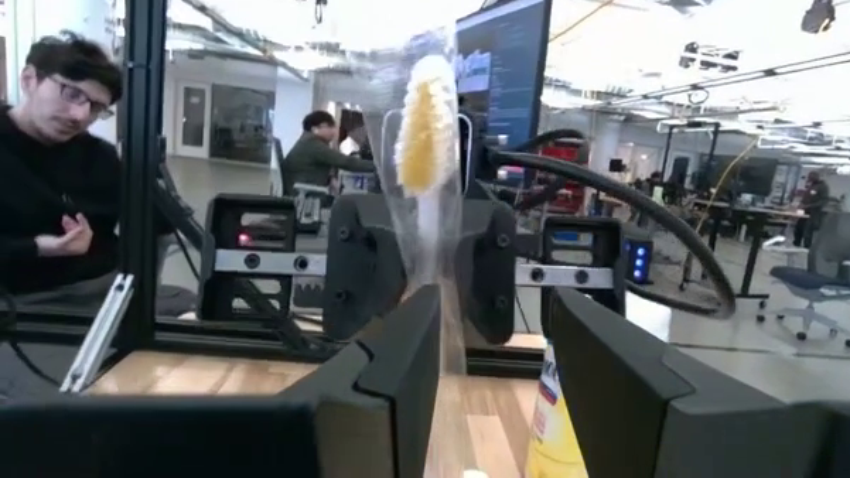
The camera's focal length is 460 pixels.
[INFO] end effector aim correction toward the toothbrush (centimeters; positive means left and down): [1.7, -3.4]
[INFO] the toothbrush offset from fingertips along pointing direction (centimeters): 1.0
